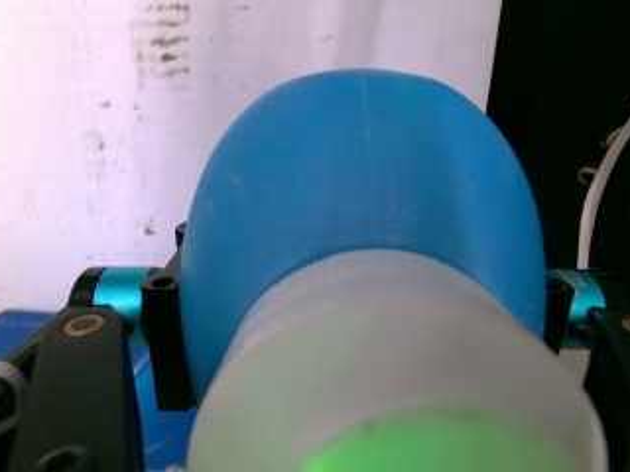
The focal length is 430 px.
Please verify whether the lens is less than 14 centimeters from the surface at (x=239, y=396). (yes/no) Yes.
For this photo, is the surface at (x=77, y=75) or the surface at (x=487, y=323) closer to the camera? surface at (x=487, y=323)
Guess how far the surface at (x=314, y=48) is from the lens. (in centimetres) Just the number. 30.9
Which of the surface at (x=128, y=28) or the surface at (x=341, y=189) is the shorter distance from the camera? surface at (x=341, y=189)
What's the distance to the surface at (x=327, y=166) from the camera position (centimetres)? Just the number. 8.9
If you measured straight from the surface at (x=128, y=28) to the surface at (x=239, y=396) with a ruler, what would you get (centimetres)? Just the number. 32.5
How far does the surface at (x=314, y=48) sit from the surface at (x=341, y=189) (centimetres)? Just the number. 25.6
